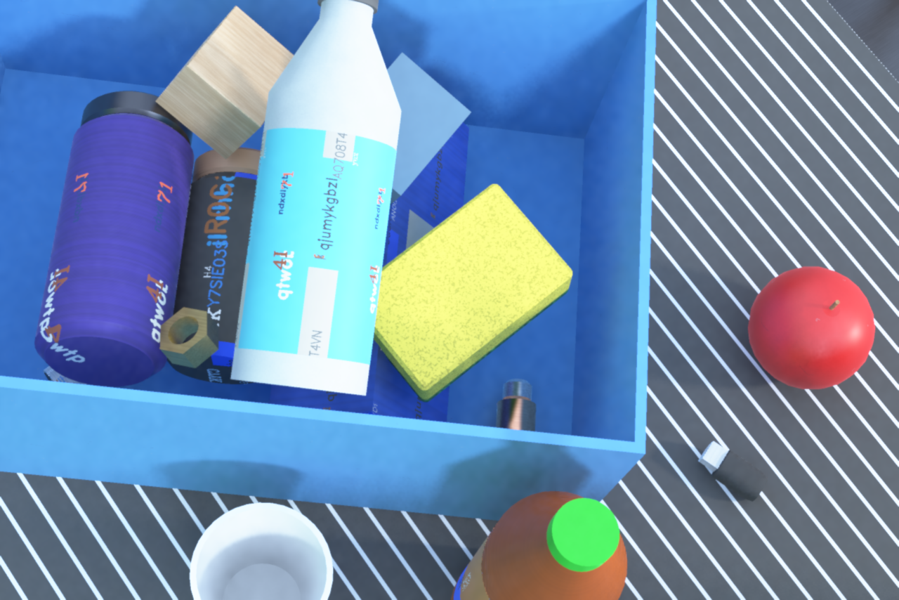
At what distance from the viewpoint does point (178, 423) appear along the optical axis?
2.338 ft

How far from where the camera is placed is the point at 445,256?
0.766m

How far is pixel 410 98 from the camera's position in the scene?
2.510ft

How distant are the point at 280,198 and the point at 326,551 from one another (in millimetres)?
183

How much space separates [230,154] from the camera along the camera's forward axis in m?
0.796

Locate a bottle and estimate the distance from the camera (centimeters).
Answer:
(548, 553), 65.7 centimeters

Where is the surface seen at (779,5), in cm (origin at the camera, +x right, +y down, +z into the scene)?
(22.7, -20.2, 100.8)

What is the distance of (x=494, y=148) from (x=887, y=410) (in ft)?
0.971

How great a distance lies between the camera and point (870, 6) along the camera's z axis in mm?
2161

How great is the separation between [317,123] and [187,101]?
0.379ft

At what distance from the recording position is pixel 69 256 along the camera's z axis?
2.422ft

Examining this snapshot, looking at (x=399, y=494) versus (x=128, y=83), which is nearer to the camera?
(x=399, y=494)

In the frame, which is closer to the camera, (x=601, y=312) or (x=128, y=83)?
(x=601, y=312)

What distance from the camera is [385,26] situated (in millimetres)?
840

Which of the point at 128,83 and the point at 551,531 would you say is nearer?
the point at 551,531

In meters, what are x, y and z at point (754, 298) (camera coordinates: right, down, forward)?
(0.193, -0.001, 0.927)

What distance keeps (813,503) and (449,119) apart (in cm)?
33.0

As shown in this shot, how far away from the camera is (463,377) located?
2.895 feet
